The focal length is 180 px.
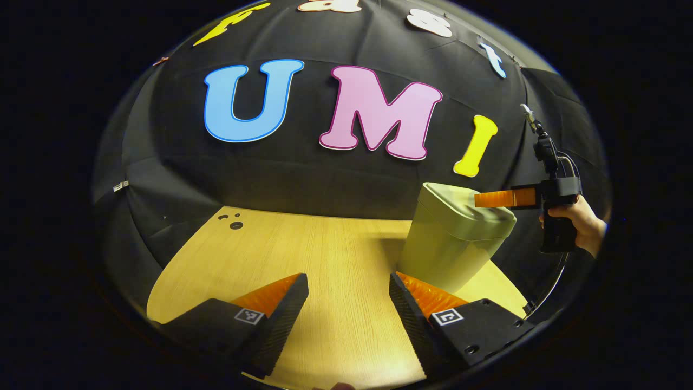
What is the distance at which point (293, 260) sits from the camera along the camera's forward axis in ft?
1.428

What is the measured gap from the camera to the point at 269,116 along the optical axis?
394 mm

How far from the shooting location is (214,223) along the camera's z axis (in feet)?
1.650

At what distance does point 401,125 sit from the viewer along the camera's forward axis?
465 millimetres

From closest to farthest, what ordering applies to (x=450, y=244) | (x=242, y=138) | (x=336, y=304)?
(x=450, y=244), (x=336, y=304), (x=242, y=138)

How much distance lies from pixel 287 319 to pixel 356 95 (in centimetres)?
52.8

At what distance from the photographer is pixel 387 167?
1.791ft

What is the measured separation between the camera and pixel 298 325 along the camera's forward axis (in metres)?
0.252

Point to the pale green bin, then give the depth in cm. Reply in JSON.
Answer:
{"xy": [449, 254], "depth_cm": 26.9}

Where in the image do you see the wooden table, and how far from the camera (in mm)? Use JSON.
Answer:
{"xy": [303, 254], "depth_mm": 465}

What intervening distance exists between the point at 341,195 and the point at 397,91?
431mm

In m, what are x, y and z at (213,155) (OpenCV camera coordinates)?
(-0.456, -0.170, 0.438)

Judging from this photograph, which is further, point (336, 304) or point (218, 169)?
point (218, 169)

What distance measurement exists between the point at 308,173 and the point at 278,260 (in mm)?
315

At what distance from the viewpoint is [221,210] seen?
0.584m

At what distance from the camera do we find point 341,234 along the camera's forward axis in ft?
1.919

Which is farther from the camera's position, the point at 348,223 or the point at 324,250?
the point at 348,223

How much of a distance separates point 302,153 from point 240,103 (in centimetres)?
26.9

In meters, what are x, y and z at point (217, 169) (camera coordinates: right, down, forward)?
(-0.457, -0.120, 0.477)
